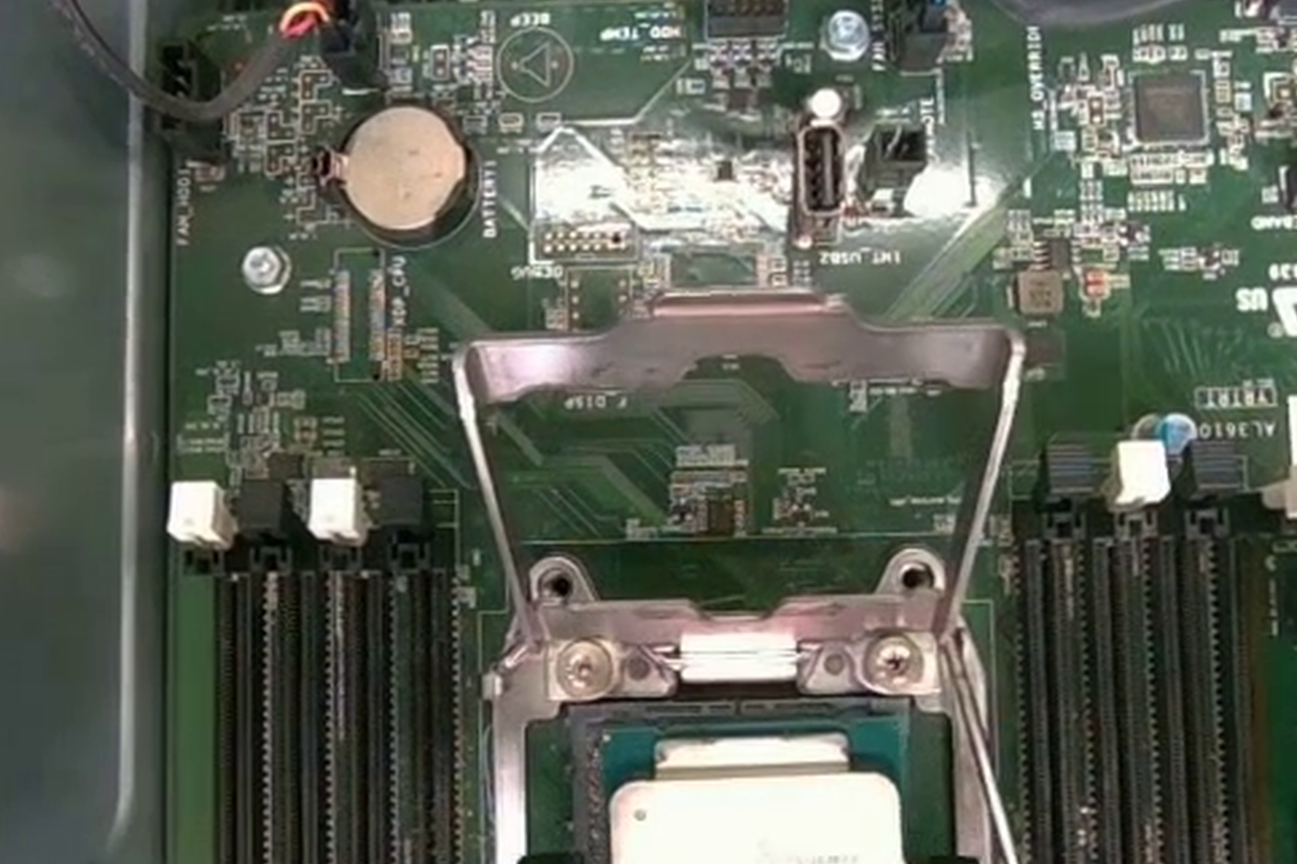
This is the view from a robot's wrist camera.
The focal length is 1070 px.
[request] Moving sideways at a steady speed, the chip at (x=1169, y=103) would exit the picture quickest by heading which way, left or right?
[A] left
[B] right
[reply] [B] right
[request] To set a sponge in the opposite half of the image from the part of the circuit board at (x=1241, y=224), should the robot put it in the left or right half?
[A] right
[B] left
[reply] [B] left
